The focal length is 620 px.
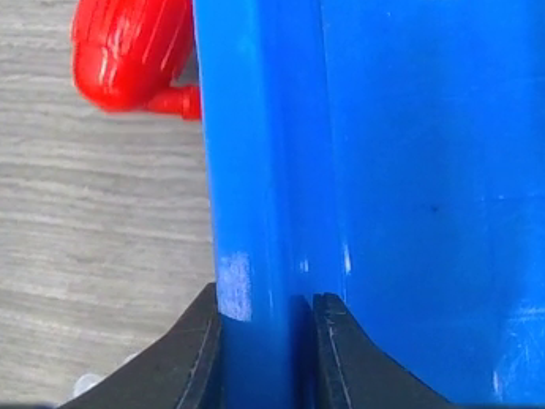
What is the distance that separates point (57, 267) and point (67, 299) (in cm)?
1.2

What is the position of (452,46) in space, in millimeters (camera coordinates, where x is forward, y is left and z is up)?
(174, -50, 44)

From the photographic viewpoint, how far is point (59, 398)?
21.6 centimetres

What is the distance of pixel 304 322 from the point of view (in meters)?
0.124

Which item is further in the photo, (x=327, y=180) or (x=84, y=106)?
(x=84, y=106)

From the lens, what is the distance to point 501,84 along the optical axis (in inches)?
6.74

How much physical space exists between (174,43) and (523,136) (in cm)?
10.3

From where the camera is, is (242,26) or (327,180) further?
(327,180)

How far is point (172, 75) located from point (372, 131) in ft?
0.210

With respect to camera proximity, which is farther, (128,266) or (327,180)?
(128,266)

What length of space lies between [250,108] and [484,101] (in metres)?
0.089

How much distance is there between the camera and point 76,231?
0.217 meters

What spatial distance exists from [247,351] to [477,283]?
8.9 cm

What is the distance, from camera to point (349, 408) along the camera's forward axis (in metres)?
0.079

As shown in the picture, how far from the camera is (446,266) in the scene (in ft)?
0.574

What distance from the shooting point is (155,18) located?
178 millimetres

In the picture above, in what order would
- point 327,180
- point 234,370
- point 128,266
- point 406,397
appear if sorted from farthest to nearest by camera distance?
point 128,266 > point 327,180 > point 234,370 > point 406,397

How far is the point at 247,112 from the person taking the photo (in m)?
0.111

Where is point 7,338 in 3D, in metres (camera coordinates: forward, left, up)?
(0.222, 0.096, -0.049)

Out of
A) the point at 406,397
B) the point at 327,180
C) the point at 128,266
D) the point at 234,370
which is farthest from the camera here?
the point at 128,266

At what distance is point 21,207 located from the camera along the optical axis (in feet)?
0.731

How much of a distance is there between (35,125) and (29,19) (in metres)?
0.038

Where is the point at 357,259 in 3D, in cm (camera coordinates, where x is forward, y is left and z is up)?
(18.0, -2.5, -1.6)
